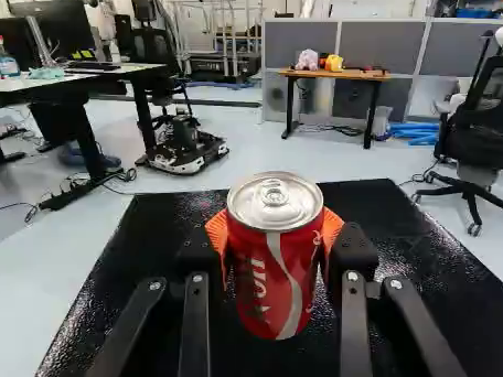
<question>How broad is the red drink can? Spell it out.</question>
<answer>Forty-eight millimetres.</answer>
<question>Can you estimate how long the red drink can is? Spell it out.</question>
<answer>One hundred fifteen millimetres.</answer>
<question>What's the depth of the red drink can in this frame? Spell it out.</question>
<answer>One hundred fifty millimetres.</answer>
